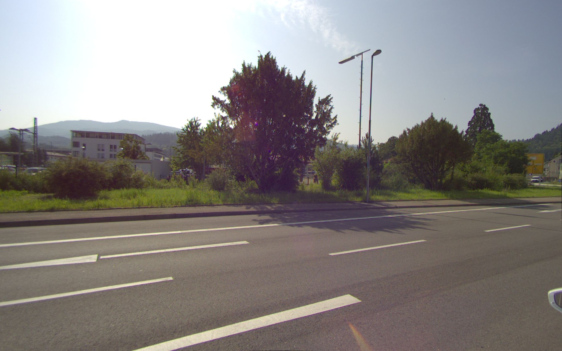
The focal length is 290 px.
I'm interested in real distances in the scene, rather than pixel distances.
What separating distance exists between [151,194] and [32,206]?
419 centimetres

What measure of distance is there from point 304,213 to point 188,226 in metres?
4.80

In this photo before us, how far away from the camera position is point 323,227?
8538mm

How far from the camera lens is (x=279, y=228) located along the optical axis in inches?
324

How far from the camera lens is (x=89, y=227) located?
8.12 m

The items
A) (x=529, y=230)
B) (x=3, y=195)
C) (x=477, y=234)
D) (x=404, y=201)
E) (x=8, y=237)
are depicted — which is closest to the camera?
(x=8, y=237)

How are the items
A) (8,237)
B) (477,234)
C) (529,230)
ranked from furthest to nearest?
1. (529,230)
2. (477,234)
3. (8,237)

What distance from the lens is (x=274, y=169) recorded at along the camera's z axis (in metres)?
18.7

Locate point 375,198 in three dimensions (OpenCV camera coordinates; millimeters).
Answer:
(5386, 1158, 16824)

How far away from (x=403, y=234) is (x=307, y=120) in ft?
36.4

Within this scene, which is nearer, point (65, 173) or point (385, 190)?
point (65, 173)

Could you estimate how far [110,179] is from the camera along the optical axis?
1499 centimetres

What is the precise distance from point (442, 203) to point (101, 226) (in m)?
16.9

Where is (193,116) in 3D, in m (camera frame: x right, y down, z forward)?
(-10.75, -7.03, 34.53)

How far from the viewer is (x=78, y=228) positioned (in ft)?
25.4

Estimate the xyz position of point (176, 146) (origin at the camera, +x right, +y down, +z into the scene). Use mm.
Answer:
(-12488, -3503, 33753)

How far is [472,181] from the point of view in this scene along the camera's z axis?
2771 cm

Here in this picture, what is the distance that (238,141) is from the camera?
16.2 meters

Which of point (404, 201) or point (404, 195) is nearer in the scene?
point (404, 201)

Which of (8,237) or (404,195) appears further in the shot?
(404,195)

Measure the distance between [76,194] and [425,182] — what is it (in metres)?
24.3

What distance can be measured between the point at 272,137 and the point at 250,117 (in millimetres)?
1767

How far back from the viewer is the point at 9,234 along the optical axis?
6885mm
